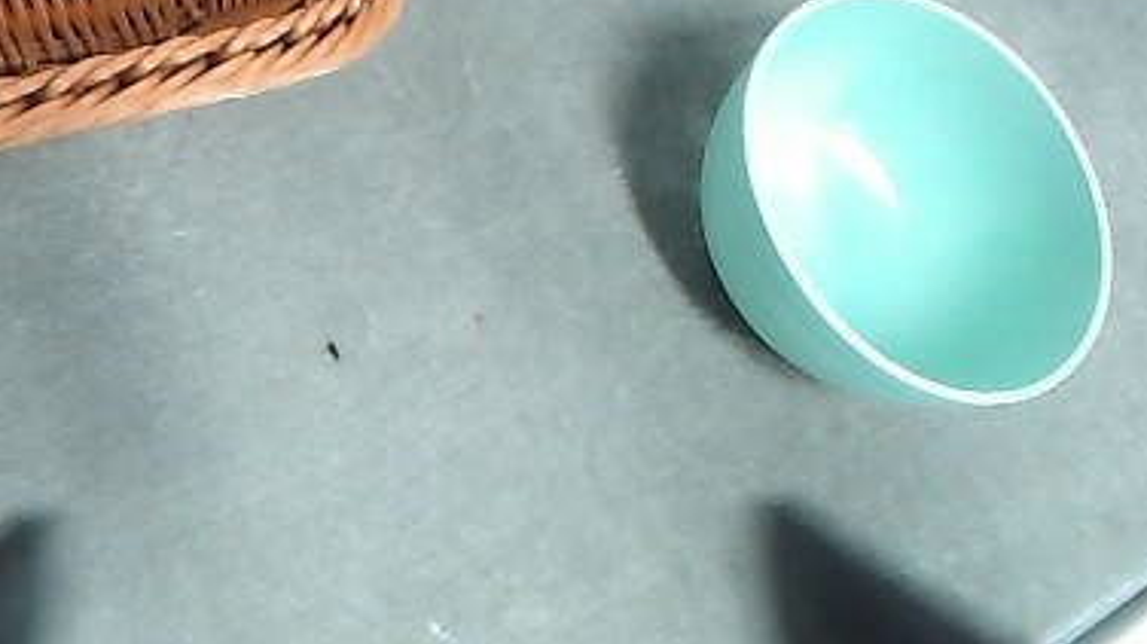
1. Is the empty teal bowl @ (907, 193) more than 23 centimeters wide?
no
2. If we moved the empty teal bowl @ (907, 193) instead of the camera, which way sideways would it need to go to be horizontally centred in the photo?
left
